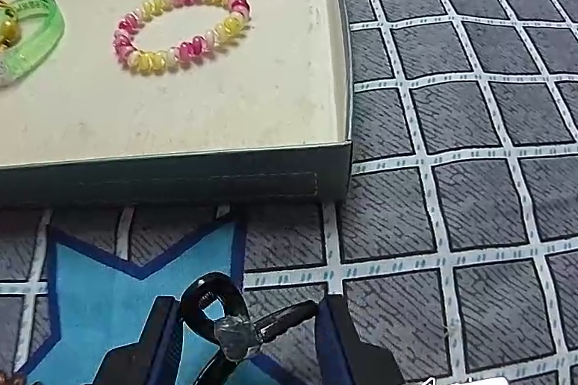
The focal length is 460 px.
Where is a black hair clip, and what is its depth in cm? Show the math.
Location: (240, 337)
Edges: (191, 284), (252, 356)
Size in the image = √((252 - 191)² + (356 - 284)²) = 94 px
Actual size ≈ 2.5 cm
Depth = focal length × actual size / size in the image = 460 × 2.5 / 94 = 12.2 cm
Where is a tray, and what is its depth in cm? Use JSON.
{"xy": [252, 125], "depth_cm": 19.1}
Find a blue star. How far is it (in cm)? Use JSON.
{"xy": [102, 297], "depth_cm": 16.3}
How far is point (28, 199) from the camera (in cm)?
17.8
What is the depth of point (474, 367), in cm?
12.8
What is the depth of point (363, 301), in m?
0.15
